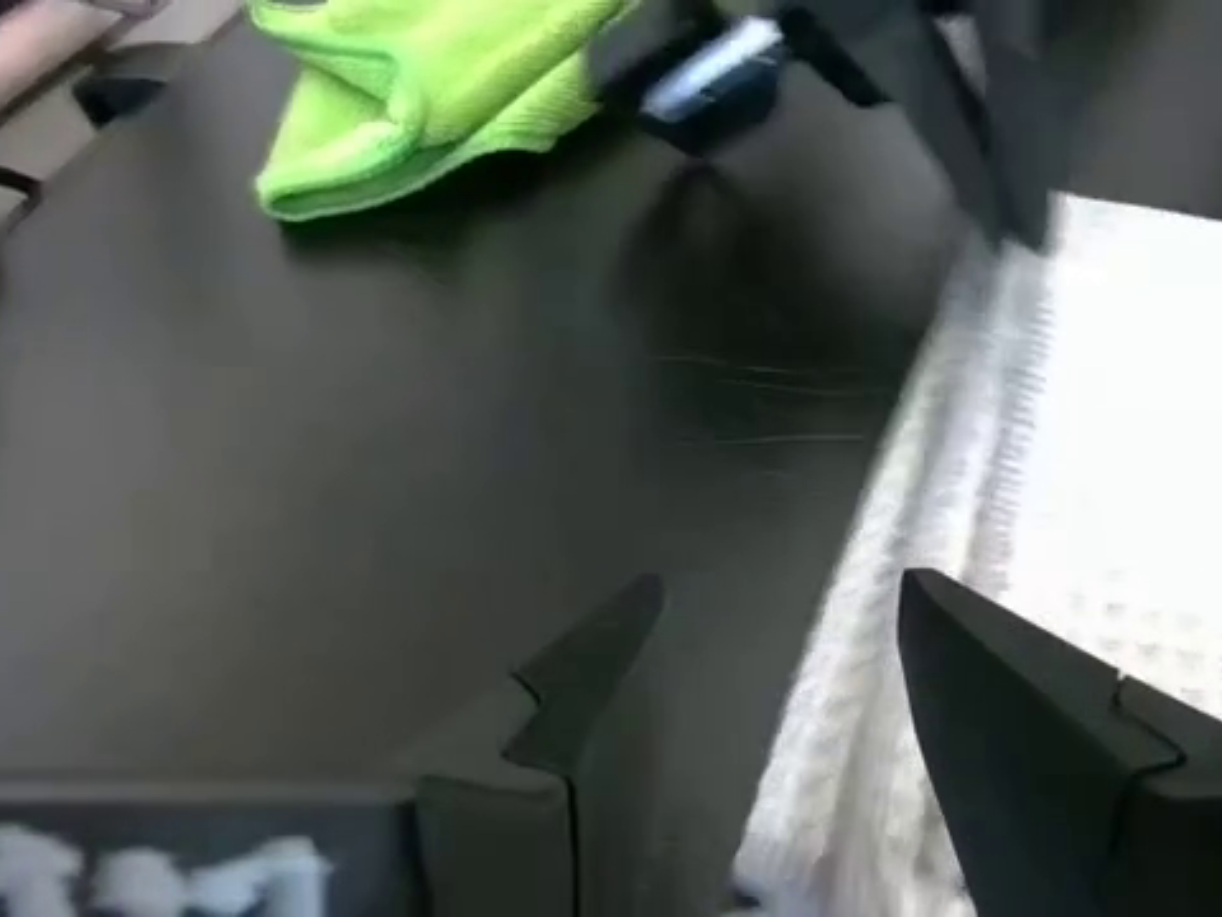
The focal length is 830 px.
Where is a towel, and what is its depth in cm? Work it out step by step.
Location: (441, 80)
Endpoints: (286, 110), (591, 110)
Apparent span = 591 - 286 = 305 px
Real span ≈ 9.4 cm
Distance = focal length × real span / apparent span = 830 × 9.4 / 305 = 25.6 cm
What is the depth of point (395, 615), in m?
0.17
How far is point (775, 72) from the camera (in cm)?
23.5
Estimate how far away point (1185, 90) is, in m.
0.28
